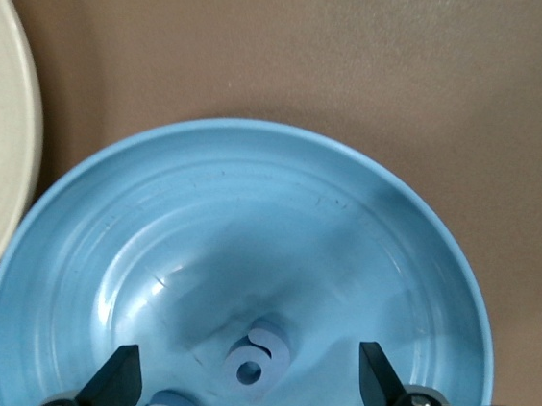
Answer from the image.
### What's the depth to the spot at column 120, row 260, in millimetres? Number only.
161

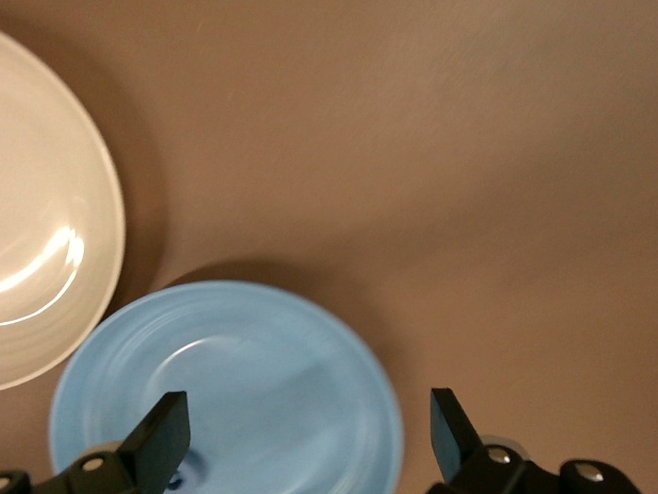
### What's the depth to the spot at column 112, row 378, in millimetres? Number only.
244

